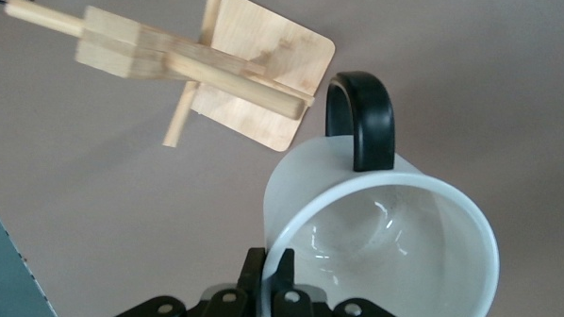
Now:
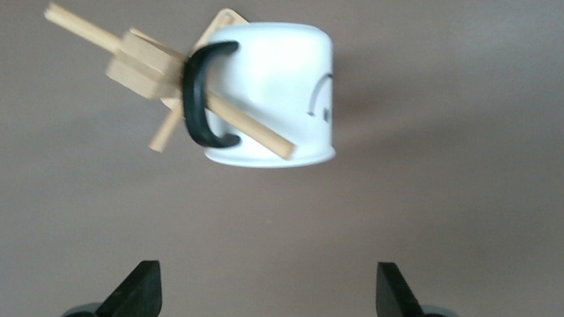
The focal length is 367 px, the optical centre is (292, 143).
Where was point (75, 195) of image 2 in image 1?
[121, 215]
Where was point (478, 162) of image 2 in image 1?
[538, 99]
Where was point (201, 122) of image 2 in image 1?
moved
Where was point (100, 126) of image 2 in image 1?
[130, 142]
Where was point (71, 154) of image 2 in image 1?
[109, 175]
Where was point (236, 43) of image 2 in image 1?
moved
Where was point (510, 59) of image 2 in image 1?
out of view
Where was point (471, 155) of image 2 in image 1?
[527, 92]
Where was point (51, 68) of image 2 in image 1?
[73, 94]
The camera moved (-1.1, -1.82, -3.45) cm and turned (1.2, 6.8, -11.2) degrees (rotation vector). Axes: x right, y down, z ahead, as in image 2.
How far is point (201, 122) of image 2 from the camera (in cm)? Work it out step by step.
Same point in image 1: it moved, so can't triangulate
Estimated depth ≈ 20.3 cm
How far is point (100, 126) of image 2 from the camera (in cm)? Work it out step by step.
Same point in image 1: (130, 142)
Lens distortion: small
Without the rotation = (130, 142) rotated by (-1.2, -6.8, 11.2) degrees = (78, 112)
Shift in x = 78 - 100 = -22 px
Pixels from centre = 78 - 292 = -214 px
Depth = (focal length · move right - pixels from centre · move ahead) / shift = (367 · (-1.1) - (-214) · (-3.45)) / (-22) = (-403.7 - 738.3) / (-22) = -1142 / (-22) = 51.9 cm
